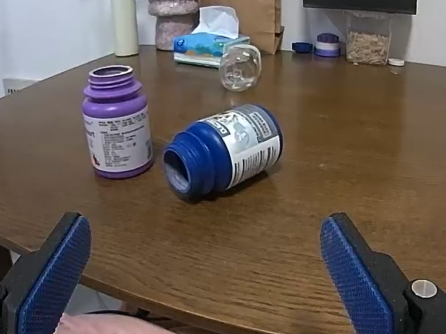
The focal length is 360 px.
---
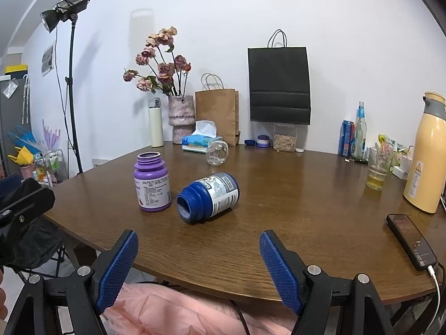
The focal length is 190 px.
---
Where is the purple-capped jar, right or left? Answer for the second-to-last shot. Left.
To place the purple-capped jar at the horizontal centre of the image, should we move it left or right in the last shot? Right.
